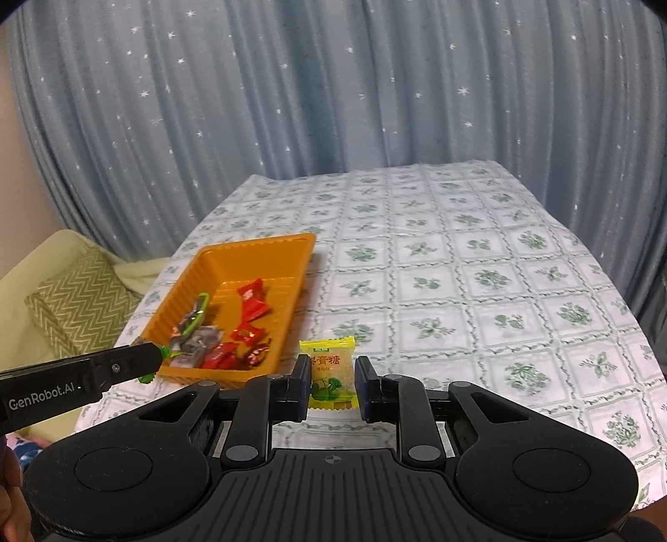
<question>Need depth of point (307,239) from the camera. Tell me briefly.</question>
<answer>The z-distance from the camera to point (307,239) is 47.9 centimetres.</answer>
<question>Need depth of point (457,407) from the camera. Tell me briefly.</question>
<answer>The z-distance from the camera to point (457,407) is 7.8 centimetres.</answer>
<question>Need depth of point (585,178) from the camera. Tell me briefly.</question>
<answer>The z-distance from the camera to point (585,178) is 73.1 centimetres.</answer>
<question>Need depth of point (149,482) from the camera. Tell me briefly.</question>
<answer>The z-distance from the camera to point (149,482) is 4.2 centimetres.</answer>
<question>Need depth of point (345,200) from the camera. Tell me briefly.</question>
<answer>The z-distance from the camera to point (345,200) is 71.4 centimetres.</answer>
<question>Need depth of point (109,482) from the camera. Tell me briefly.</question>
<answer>The z-distance from the camera to point (109,482) is 3.9 centimetres.</answer>
